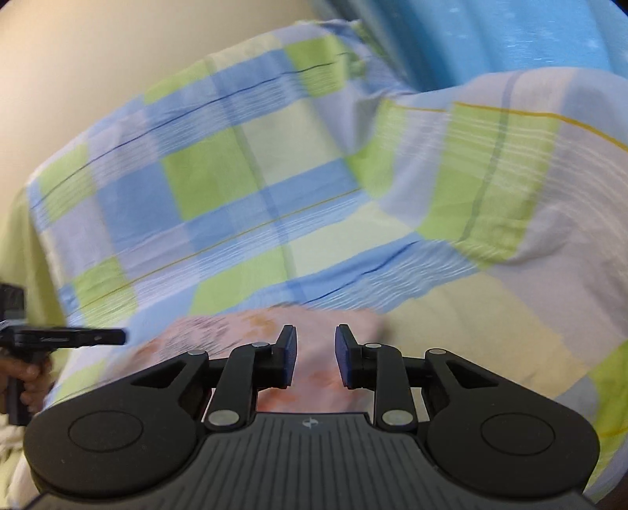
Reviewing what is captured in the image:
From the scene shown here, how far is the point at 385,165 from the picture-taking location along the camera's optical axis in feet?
1.499

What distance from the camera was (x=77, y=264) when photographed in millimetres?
524

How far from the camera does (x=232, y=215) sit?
0.561 metres

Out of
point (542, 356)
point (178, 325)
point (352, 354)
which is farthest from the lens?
point (178, 325)

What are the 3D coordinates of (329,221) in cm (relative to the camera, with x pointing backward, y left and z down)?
(-51.0, -3.0, -8.2)

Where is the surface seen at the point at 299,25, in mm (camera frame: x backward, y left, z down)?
(-511, 31, -565)

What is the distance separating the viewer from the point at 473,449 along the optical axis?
0.043m

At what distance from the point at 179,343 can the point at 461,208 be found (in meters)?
0.343

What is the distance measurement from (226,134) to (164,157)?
139 millimetres

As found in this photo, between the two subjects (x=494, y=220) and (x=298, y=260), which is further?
(x=298, y=260)

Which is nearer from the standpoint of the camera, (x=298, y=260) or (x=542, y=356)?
(x=542, y=356)

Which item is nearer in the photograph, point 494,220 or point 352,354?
point 352,354

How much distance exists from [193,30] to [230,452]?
104.2 cm

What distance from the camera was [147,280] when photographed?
550mm

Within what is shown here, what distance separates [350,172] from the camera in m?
0.543

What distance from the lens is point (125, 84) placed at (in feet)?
2.112

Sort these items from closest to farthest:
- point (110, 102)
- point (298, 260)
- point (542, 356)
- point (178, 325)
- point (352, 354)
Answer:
point (352, 354) → point (542, 356) → point (178, 325) → point (298, 260) → point (110, 102)

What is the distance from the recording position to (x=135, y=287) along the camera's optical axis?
0.549 m

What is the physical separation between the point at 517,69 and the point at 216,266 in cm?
63.4

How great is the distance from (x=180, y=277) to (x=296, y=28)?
61.2cm

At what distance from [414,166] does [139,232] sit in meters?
0.534

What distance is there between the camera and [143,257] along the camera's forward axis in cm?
54.5

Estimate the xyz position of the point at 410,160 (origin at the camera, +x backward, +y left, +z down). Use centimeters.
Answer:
(-37.3, -13.6, -15.0)
